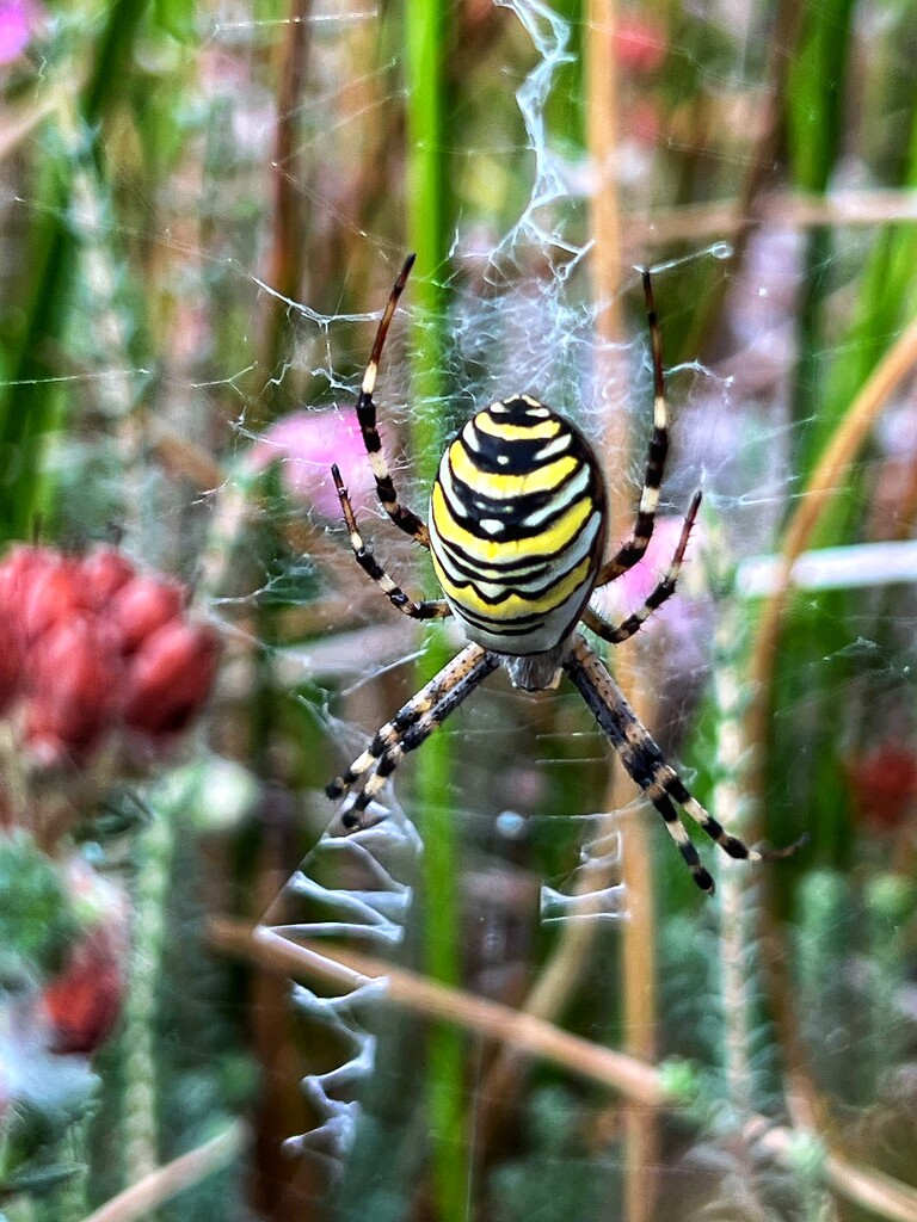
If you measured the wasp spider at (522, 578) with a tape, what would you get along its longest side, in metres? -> 0.04
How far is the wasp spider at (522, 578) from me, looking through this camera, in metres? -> 0.08
